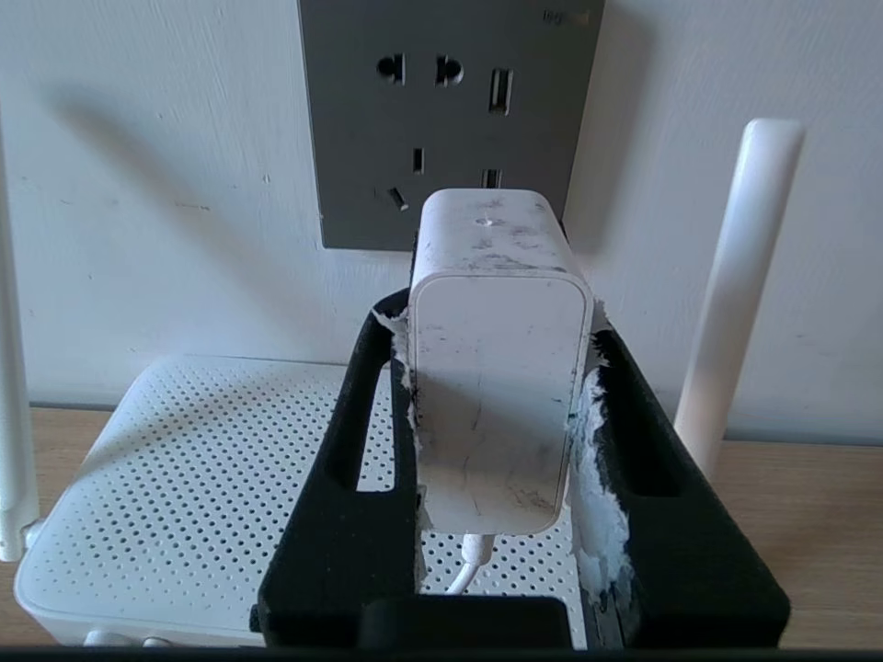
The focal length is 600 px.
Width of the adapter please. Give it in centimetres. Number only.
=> 2.9
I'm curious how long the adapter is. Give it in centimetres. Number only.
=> 7.0
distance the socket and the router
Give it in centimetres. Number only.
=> 16.6
